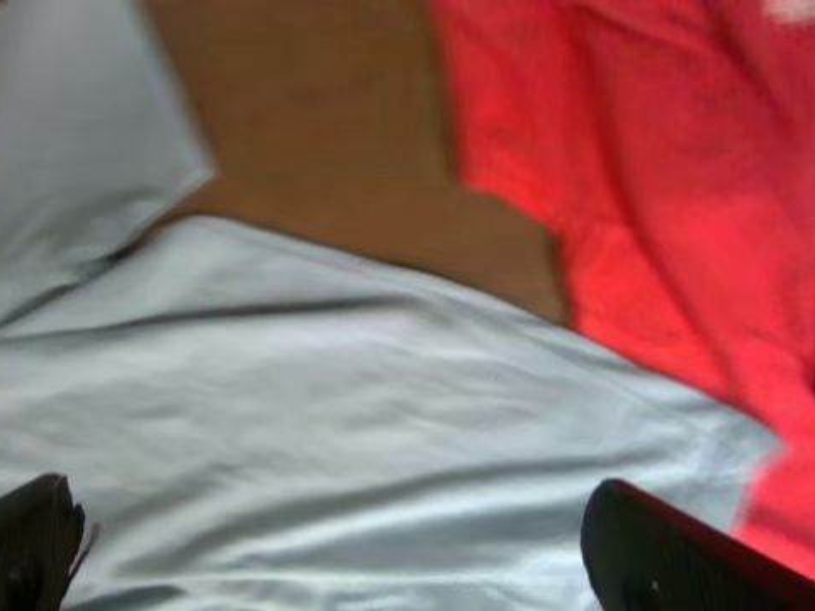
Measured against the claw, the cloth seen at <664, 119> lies right.
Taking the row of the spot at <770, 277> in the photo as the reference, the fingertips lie below it.
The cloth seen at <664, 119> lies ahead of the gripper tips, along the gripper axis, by 23.0 centimetres.
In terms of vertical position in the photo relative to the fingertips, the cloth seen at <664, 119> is further up.
